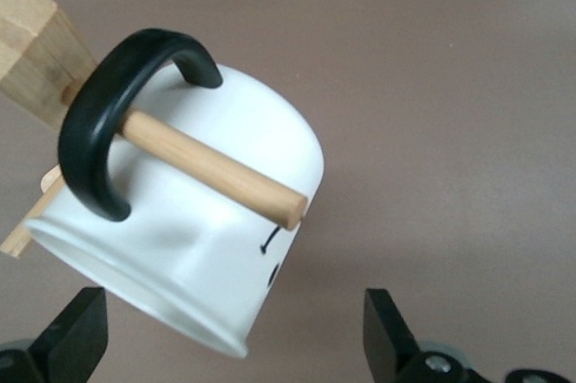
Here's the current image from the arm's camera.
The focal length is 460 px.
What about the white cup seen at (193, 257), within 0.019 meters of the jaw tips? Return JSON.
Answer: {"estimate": false}
